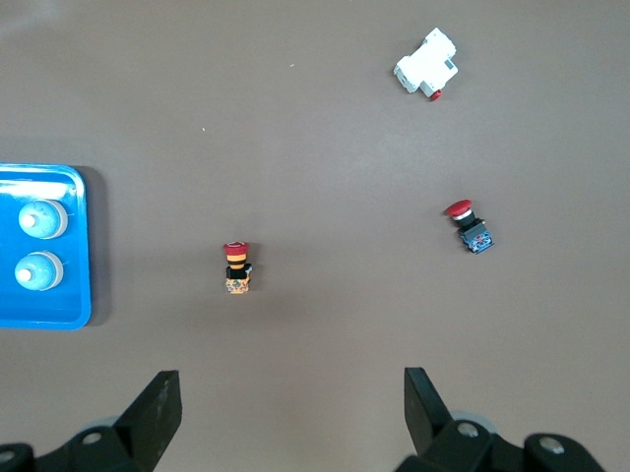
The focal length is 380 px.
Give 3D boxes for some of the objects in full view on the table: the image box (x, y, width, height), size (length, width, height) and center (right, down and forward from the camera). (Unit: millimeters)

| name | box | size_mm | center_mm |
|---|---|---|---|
| toy figure | [446, 200, 48, 54] | [82, 38, 31] | [233, -14, 577] |
| toy figure | [223, 241, 29, 53] | [80, 35, 33] | [-118, 49, 599] |

